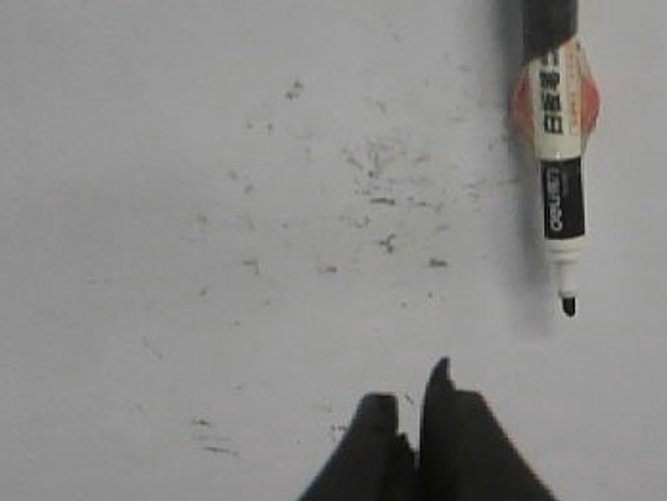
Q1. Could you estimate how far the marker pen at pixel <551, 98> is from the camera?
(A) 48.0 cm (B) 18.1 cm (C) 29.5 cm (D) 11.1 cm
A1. C

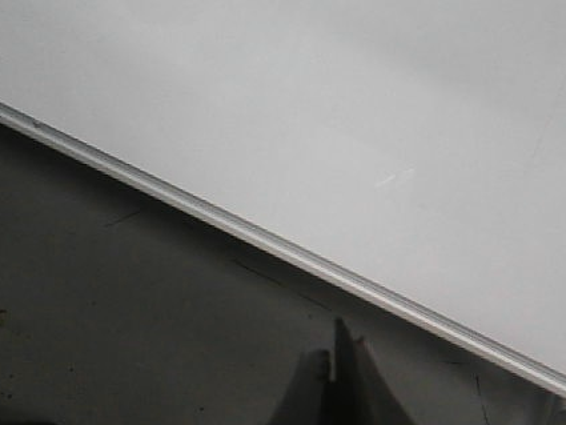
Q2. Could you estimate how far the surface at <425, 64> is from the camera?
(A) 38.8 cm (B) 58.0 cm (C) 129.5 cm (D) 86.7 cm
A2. A

